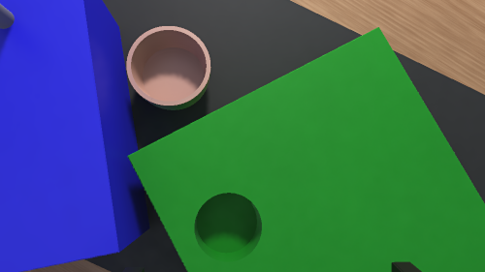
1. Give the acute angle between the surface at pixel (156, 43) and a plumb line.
Roughly 6°
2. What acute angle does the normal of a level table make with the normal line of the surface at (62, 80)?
Roughly 0°
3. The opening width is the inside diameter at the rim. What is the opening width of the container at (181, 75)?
Roughly 2 inches
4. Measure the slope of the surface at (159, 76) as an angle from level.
Roughly 0°
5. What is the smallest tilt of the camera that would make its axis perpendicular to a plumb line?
Roughly 80°
